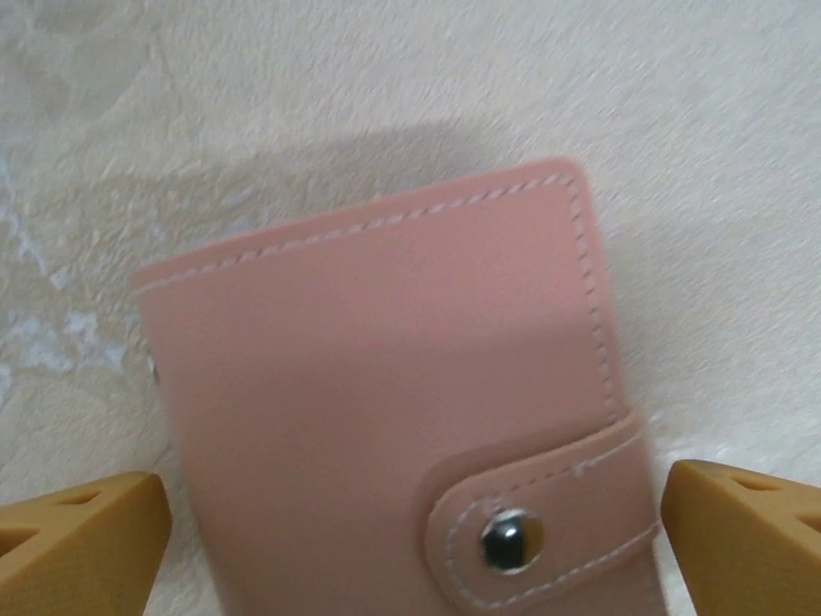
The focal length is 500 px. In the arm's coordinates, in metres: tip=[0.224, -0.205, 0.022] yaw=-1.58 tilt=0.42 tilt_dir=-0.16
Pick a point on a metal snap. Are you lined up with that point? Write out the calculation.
Metal snap: pixel (511, 540)
Where the gripper would land: (409, 487)
Offset right in the image ≈ 0.013 m
Offset up in the image ≈ 0.001 m
Image right, in the arm's axes = (cos(yaw), sin(yaw)) = (cos(-1.58), sin(-1.58)) = (-0.009, -1.000)
Image up, in the arm's axes = (-sin(yaw), cos(yaw)) = (1.000, -0.009)
Move = offset right × image right + offset up × image up = 0.013 × (-0.009, -1.000) + 0.001 × (1.000, -0.009) = (0.001, -0.013) m
Goal = tip + move = (0.224, -0.205) + (0.001, -0.013) = (0.225, -0.218) m
Length of the move = √(0.001² + (-0.013)²) = 0.013 m
Lined up (within 0.02 m)? 0.013 < 0.02, so yes
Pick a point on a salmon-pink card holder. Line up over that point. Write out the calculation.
Salmon-pink card holder: pixel (385, 398)
Where the gripper would land: (409, 487)
Offset right in the image ≈ -0.005 m
Offset up in the image ≈ 0.022 m
Image right, in the arm's axes = (cos(yaw), sin(yaw)) = (cos(-1.58), sin(-1.58)) = (-0.009, -1.000)
Image up, in the arm's axes = (-sin(yaw), cos(yaw)) = (1.000, -0.009)
Move = offset right × image right + offset up × image up = -0.005 × (-0.009, -1.000) + 0.022 × (1.000, -0.009) = (0.022, 0.005) m
Goal = tip + move = (0.224, -0.205) + (0.022, 0.005) = (0.246, -0.200) m
Length of the move = √(0.022² + 0.005²) = 0.023 m
Lined up to begin with (within 0.02 m)? 0.023 ≥ 0.02, so no
